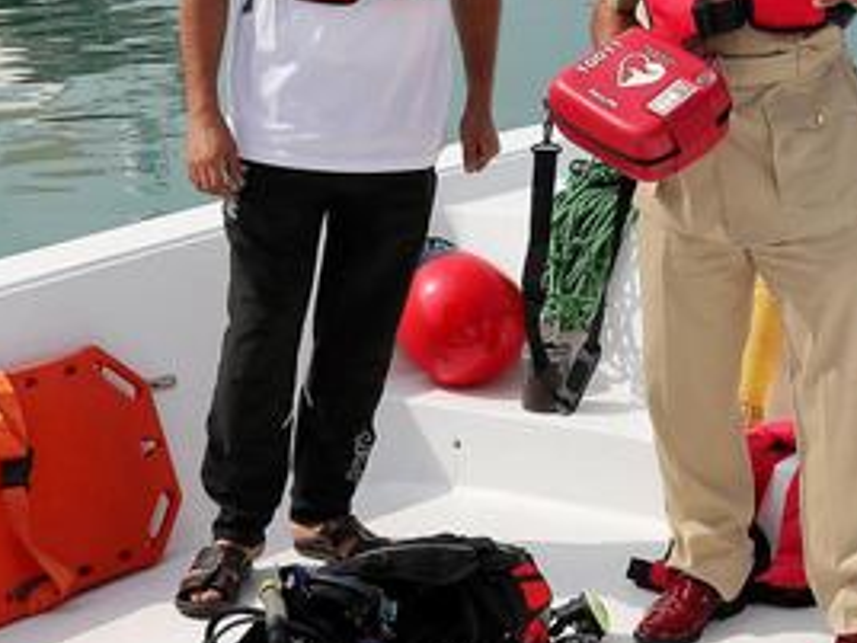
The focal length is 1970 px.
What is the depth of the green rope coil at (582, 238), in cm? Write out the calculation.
Edge pixels: (604, 164), (554, 335)
Real size ≈ 34.5 cm
Size in the image = √((604 − 554)² + (335 − 164)²) = 178 px
Depth = focal length × real size / size in the image = 1970 × 34.5 / 178 = 381.8 cm
